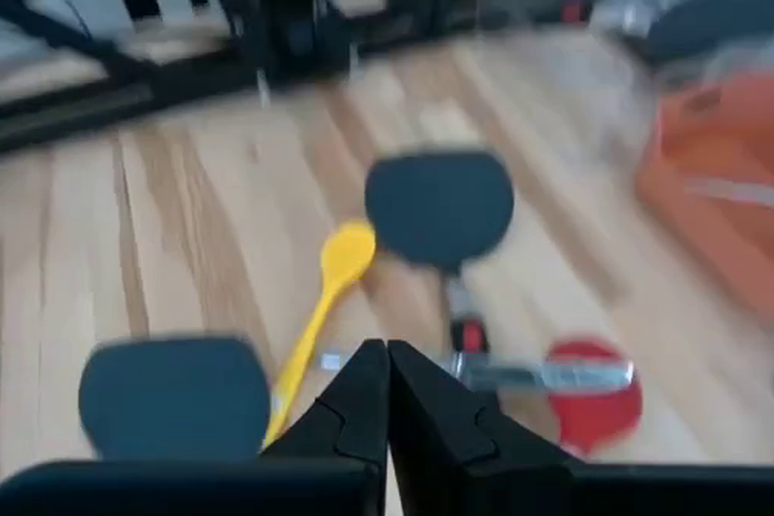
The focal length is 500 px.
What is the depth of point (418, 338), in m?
0.397
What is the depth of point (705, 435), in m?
0.349
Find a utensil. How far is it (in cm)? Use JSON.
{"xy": [344, 258], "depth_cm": 42.2}
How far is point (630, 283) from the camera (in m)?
0.414
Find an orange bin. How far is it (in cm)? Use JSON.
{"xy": [744, 128], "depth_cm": 46.3}
